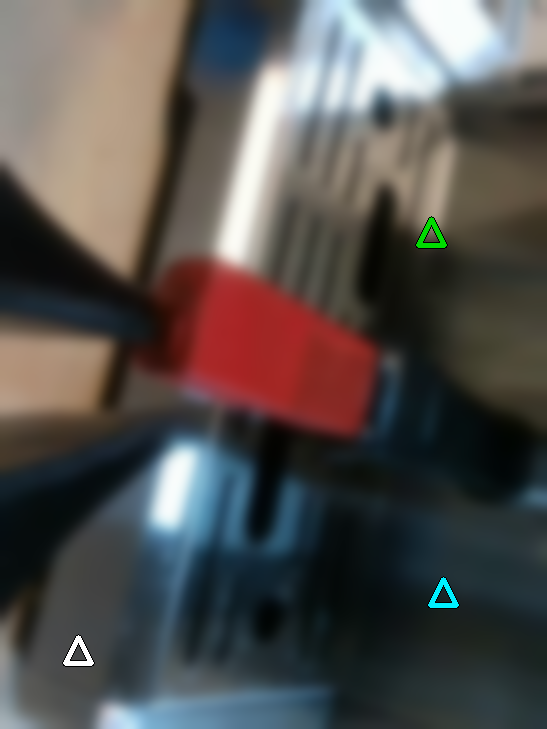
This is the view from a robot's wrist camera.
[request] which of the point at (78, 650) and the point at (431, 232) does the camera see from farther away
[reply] The point at (431, 232).
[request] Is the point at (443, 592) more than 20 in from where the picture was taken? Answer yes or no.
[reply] No.
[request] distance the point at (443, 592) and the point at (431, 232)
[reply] 6.4 in.
